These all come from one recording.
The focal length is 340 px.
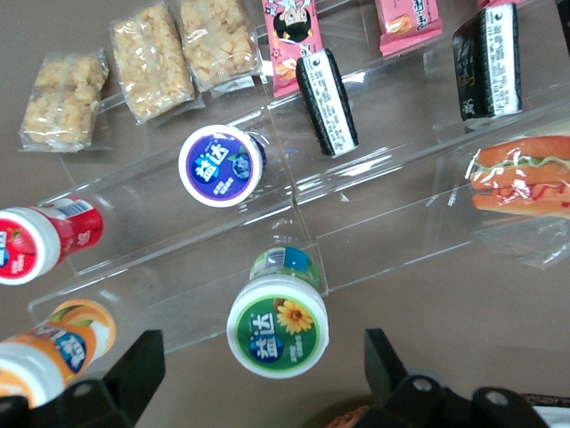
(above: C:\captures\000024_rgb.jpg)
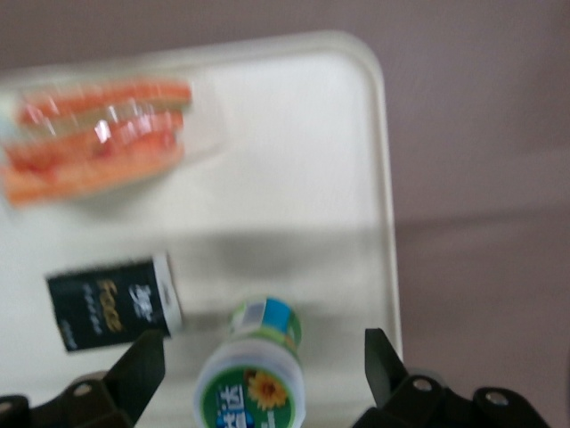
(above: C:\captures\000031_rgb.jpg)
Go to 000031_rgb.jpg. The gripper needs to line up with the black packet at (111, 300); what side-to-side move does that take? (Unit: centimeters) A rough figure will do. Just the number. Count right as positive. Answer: -10
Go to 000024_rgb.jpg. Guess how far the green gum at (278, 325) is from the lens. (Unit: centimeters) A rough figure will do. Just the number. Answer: 18
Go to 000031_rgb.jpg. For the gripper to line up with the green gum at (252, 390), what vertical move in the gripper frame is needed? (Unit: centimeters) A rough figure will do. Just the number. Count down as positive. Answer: 3
